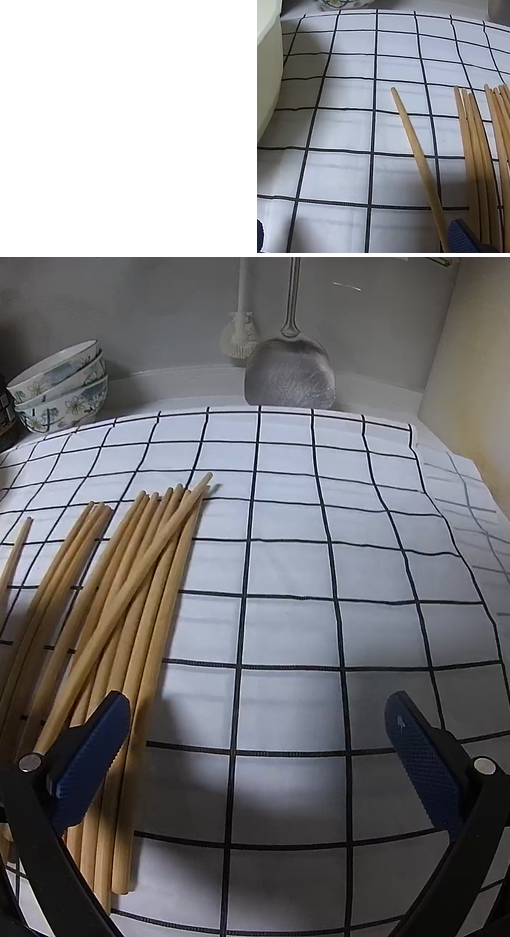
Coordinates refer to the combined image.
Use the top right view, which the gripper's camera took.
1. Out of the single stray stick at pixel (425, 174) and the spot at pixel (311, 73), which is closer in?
the single stray stick at pixel (425, 174)
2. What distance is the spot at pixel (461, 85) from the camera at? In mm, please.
approx. 216 millimetres
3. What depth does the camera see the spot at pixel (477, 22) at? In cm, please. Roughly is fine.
approx. 27 centimetres
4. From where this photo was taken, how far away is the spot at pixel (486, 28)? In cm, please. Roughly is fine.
approx. 27 centimetres
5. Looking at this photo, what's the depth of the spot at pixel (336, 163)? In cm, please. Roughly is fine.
approx. 15 centimetres
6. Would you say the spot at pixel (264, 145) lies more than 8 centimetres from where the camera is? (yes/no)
yes
